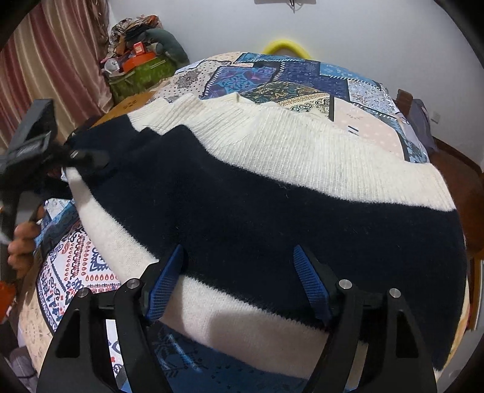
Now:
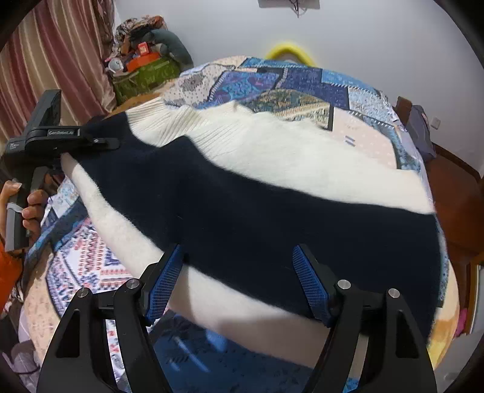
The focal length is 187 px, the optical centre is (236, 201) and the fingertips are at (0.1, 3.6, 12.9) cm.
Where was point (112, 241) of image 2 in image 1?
[102, 247]
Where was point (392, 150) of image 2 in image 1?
[398, 140]
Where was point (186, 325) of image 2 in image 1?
[173, 339]
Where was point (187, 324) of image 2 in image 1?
[175, 337]
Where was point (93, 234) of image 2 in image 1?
[80, 237]
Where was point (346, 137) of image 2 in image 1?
[349, 126]
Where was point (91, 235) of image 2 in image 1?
[78, 238]
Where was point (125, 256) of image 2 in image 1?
[114, 261]
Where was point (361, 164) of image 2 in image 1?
[377, 157]
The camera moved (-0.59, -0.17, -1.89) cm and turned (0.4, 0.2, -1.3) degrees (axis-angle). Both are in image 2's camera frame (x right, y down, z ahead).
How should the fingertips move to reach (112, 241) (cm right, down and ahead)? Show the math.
Match in image 1: (102, 247)
Lens distortion: too large to triangulate
Depth by eye: about 12.6 cm
Right of the camera: about -10.1 cm
Down from the camera: about 3.4 cm
From the fingertips = (right, down, depth) - fingertips = (-10.1, 3.4, 12.6) - (0.1, 3.6, 12.9) = (-10.2, -0.2, -0.3) cm
Would closing now pinch that exact spot? no
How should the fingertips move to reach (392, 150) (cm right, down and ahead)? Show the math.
Match in image 1: (398, 140)
Lens distortion: too large to triangulate
Depth by eye: about 17.0 cm
Right of the camera: about 19.9 cm
Down from the camera: about -6.5 cm
From the fingertips = (right, down, depth) - fingertips = (19.9, -6.5, 17.0) - (0.1, 3.6, 12.9) = (19.8, -10.1, 4.1) cm
Would closing now pinch that exact spot? no
